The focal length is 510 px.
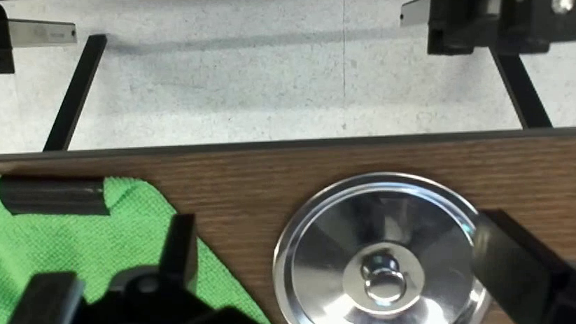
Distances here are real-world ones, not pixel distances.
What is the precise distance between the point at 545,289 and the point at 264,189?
13.0 cm

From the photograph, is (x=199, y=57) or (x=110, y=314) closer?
(x=110, y=314)

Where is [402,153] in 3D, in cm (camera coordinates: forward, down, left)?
(22.8, -0.4, -4.9)

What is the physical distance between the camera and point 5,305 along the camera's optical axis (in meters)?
0.24

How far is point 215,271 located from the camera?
24.4 centimetres

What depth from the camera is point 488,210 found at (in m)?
0.16

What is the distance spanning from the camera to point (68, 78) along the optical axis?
96.0 cm

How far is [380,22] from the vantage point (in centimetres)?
90.2

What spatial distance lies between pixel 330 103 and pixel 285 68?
10.6 cm

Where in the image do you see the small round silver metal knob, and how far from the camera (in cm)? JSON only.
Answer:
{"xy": [383, 279], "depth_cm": 24.0}

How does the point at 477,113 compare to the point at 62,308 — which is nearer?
the point at 62,308

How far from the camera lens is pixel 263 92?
3.136 feet

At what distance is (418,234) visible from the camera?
0.23 metres

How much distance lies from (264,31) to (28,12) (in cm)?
44.0

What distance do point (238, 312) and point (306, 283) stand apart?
0.15 meters

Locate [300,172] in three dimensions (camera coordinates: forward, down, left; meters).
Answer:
(0.232, 0.005, -0.005)

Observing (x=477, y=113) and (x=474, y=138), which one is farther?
(x=477, y=113)

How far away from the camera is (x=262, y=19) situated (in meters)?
0.91
